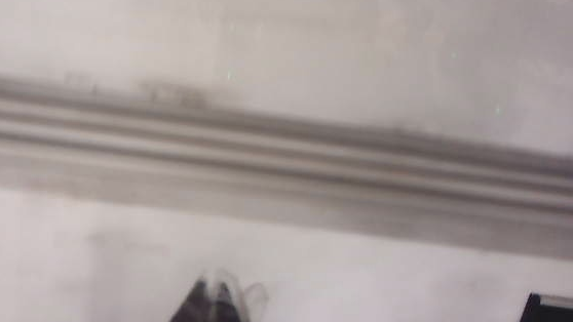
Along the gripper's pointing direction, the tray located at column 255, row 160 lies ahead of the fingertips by 28.8 centimeters.
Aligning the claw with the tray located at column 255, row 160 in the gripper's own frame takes 0.8 centimeters to the right and 17.0 centimeters down.
